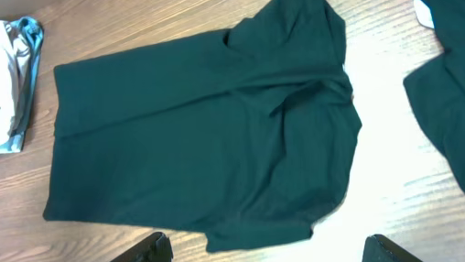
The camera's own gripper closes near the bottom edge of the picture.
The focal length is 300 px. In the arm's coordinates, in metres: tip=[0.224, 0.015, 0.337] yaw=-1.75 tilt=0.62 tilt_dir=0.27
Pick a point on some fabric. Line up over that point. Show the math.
Fabric: at (209, 123)
Going straight down, the gripper lands at: (338, 193)
Gap right in the picture ≈ -0.215 m
Gap up in the picture ≈ 0.114 m
Picture right, in the arm's axes = (cos(yaw), sin(yaw)) = (cos(-1.75), sin(-1.75)) = (-0.178, -0.984)
Picture up, in the arm's axes = (-sin(yaw), cos(yaw)) = (0.984, -0.178)
Move = gap right × picture right + gap up × picture up = -0.215 × (-0.178, -0.984) + 0.114 × (0.984, -0.178) = (0.150, 0.191) m
Goal = tip + move = (0.224, 0.015) + (0.150, 0.191) = (0.374, 0.206) m
Length of the move = √(0.150² + 0.191²) = 0.243 m
Lined up to begin with (within 0.02 m)? 0.243 ≥ 0.02, so no
